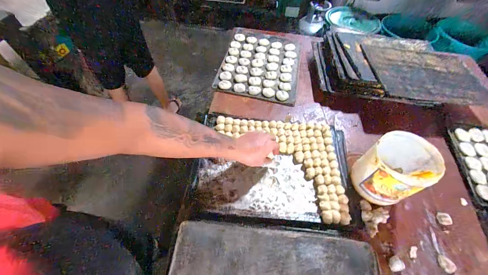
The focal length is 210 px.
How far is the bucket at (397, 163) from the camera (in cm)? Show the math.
Opposite edges: (354, 188), (436, 147)
Actual span ≈ 24.7 cm
Span in pixels = √((436 - 354)² + (188 - 147)²) = 92 px
Distance = focal length · actual span / span in pixels = 210 · 24.7 / 92 = 56.4 cm
